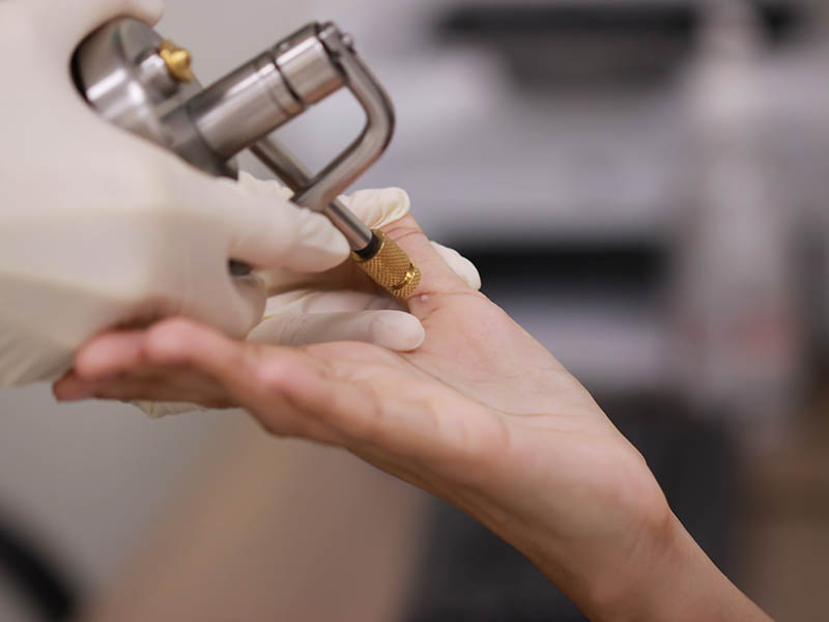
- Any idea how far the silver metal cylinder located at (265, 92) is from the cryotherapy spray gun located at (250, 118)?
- 9mm.
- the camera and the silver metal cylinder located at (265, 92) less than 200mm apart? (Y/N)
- N.
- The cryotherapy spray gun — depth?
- 374mm.
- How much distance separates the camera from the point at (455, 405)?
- 372mm.
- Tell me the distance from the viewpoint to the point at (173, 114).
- 372mm.
